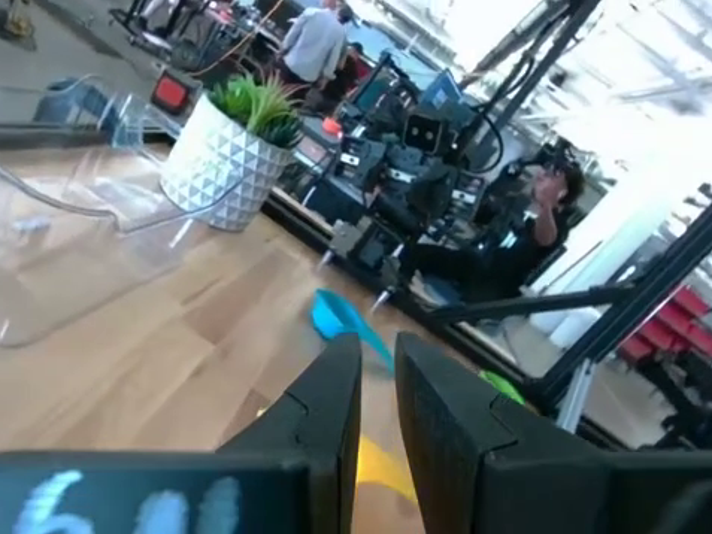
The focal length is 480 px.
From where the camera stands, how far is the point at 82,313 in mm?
334

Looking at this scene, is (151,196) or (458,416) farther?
(151,196)

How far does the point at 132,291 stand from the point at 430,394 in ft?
1.203

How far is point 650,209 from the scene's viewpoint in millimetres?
4513

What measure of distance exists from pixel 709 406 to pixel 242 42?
4.933m

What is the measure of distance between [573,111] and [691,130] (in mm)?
1013

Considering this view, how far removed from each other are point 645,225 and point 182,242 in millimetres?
4937

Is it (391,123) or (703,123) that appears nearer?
(391,123)

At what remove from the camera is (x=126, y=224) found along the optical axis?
0.470m

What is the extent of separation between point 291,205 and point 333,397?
0.766 metres

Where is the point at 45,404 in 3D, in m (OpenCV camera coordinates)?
(-0.172, 0.077, 0.259)

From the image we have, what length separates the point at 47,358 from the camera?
284mm

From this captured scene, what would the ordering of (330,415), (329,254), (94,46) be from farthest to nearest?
(94,46)
(329,254)
(330,415)

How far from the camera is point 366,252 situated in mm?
771

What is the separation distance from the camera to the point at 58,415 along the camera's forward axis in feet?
0.849

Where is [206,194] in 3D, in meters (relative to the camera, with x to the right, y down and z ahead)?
(-0.178, -0.086, 0.570)

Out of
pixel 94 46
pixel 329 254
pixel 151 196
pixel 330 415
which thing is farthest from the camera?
pixel 94 46

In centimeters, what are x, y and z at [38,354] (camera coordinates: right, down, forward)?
(-19.2, 5.3, 28.2)

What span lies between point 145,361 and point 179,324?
63 millimetres

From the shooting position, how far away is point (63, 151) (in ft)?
1.674

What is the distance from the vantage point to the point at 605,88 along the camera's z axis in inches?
186.40

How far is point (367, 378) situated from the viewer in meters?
0.517

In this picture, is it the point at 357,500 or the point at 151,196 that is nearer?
the point at 357,500
